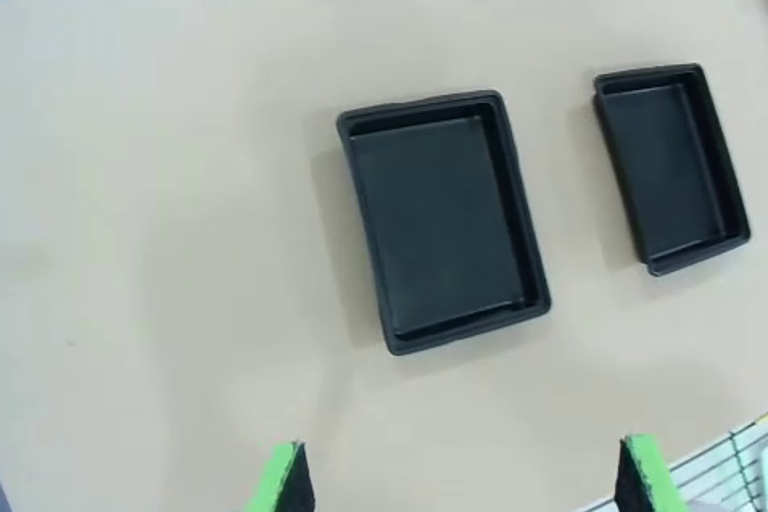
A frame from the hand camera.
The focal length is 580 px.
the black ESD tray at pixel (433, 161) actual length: 188 millimetres
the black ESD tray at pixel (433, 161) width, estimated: 130 millimetres
